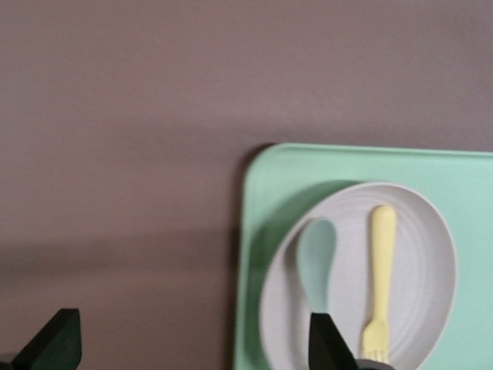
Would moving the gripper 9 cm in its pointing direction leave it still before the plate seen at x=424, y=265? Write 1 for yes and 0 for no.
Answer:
1
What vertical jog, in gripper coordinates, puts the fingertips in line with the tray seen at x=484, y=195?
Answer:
Move the gripper 3.4 cm up.
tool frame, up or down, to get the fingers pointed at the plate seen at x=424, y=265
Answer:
Move the gripper down.
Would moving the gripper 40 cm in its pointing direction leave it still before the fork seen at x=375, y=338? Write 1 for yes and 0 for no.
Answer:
0
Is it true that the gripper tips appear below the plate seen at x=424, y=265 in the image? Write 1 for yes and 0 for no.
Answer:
1.
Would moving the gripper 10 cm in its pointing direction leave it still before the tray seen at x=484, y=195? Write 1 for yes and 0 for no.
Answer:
1
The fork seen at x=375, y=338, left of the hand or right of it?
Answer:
That's right.
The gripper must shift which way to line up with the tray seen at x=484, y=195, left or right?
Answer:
Right for the tray seen at x=484, y=195.
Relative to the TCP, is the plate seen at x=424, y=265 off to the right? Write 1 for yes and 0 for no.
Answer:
1
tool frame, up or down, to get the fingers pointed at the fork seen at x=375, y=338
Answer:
The gripper should go down.
